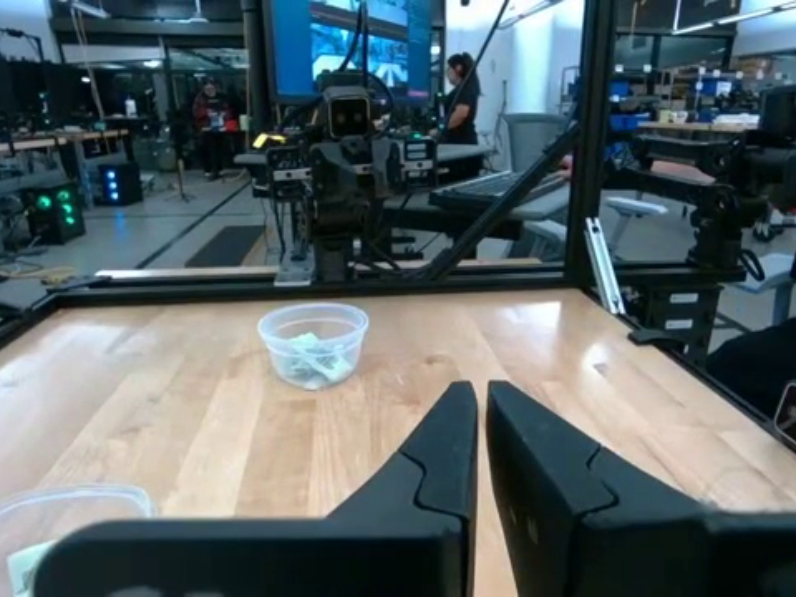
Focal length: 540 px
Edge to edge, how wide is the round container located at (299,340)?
3.4in
